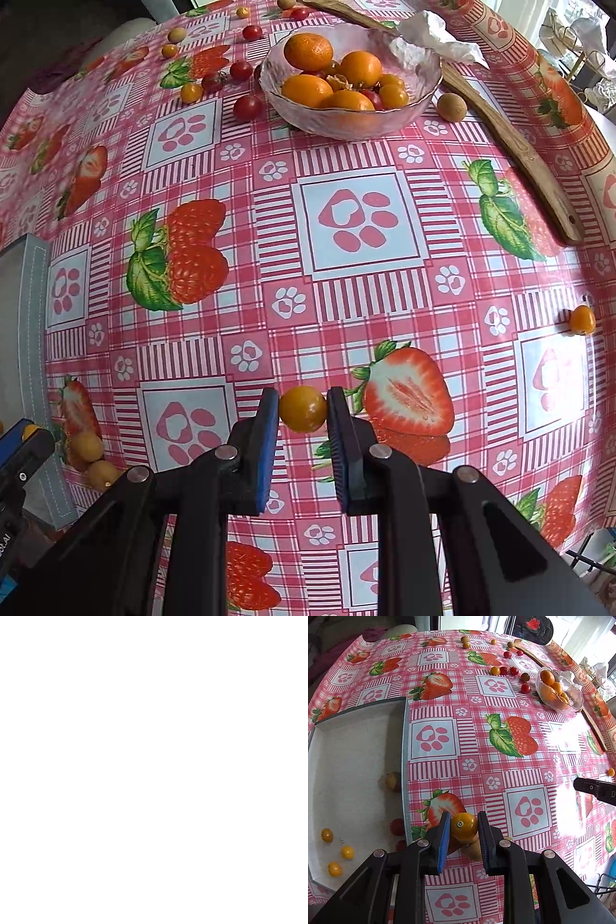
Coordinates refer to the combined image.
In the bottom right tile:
In the depth comparison of pixel 526,818 and the yellow tomato near 464,826, the closer one is the yellow tomato near 464,826.
The camera is separated from the brownish fruit near 393,781 by 157 mm.
Comparing pixel 553,840 with pixel 391,675, the object at greater depth is pixel 391,675.
Comparing pixel 404,736 with pixel 550,755, the object at greater depth is pixel 550,755.
Pixel 564,848 lies at roughly 169 mm from the camera.
